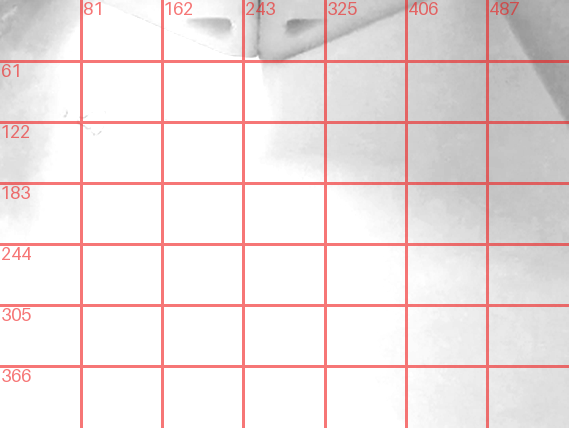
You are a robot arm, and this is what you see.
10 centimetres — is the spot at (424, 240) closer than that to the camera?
yes
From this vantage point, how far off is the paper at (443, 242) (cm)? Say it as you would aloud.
seven centimetres
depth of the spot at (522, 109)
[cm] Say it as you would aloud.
six centimetres
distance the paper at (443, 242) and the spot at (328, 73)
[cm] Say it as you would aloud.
three centimetres
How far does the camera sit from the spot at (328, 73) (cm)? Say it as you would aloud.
eight centimetres
